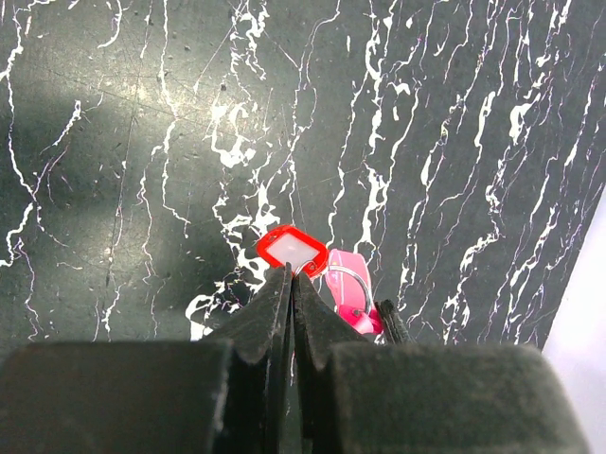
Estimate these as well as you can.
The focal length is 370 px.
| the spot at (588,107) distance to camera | 433mm. |
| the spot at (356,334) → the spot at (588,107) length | 511mm. |
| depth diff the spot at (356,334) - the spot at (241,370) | 39mm. |
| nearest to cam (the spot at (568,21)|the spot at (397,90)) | The spot at (397,90). |
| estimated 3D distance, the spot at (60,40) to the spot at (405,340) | 221mm. |
